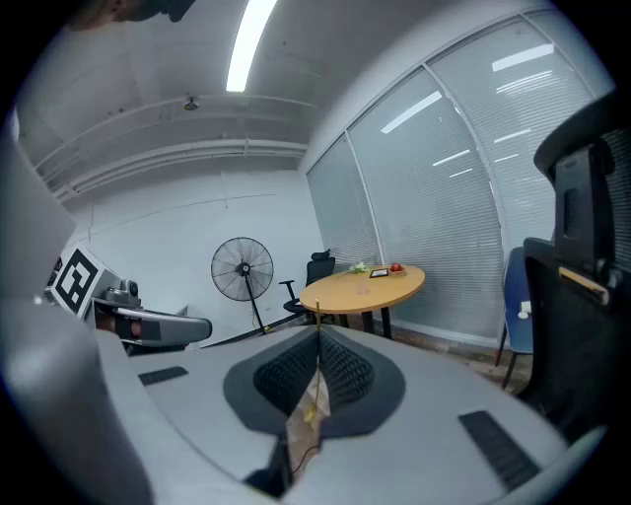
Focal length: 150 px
more distant of the cup at (x=364, y=285) / point (x=213, y=343): point (x=213, y=343)
point (x=216, y=170) distance from lens: 1.91 m
point (x=383, y=173) range from camera: 1.25 m
lens-to-point (x=307, y=145) distance: 2.08 m
point (x=258, y=201) camera range: 2.16 m
farther of point (x=271, y=164) and point (x=448, y=221): point (x=271, y=164)
